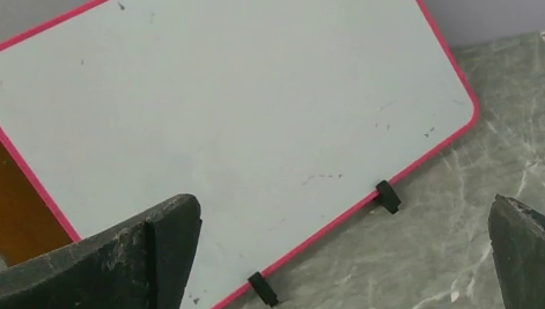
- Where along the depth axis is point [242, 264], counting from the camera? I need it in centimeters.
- 49.6 centimetres.
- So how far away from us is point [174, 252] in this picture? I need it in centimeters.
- 14.1 centimetres.
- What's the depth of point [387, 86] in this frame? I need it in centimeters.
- 52.7 centimetres.
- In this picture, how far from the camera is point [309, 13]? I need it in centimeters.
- 51.1 centimetres.
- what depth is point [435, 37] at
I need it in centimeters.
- 53.7 centimetres.
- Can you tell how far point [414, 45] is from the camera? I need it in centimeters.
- 53.2 centimetres.
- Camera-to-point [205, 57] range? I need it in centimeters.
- 49.3 centimetres.
